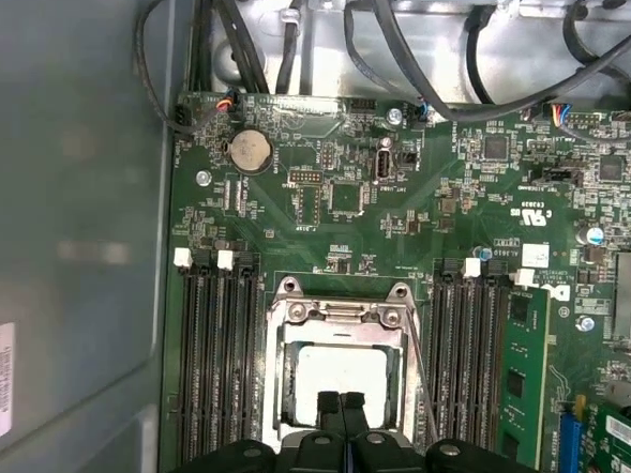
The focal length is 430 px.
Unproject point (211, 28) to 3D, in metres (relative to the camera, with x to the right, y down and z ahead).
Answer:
(-0.056, -0.113, 0.232)

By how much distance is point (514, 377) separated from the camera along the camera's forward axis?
0.191 metres

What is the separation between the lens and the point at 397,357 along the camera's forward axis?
20.8 cm

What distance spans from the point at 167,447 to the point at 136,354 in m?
0.059

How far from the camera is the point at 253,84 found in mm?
226

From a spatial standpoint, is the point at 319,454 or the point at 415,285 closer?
the point at 319,454

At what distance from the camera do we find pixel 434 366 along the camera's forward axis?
8.15 inches

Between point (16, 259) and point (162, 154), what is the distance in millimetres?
106

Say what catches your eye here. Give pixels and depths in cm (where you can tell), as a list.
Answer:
- cpu cover [342,314]: 20.6 cm
- thin wire locking lever [419,369]

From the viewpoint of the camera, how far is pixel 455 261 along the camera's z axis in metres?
0.193

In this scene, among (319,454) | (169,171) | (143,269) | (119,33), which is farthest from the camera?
(169,171)

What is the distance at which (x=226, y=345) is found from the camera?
21.2 cm

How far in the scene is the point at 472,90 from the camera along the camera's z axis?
0.226 metres

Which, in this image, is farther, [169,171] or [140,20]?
[169,171]

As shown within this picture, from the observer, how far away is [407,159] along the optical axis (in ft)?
0.691

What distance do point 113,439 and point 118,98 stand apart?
0.138 meters

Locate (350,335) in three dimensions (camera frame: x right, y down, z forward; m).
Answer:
(0.017, 0.048, 0.205)

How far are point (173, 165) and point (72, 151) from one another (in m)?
0.081
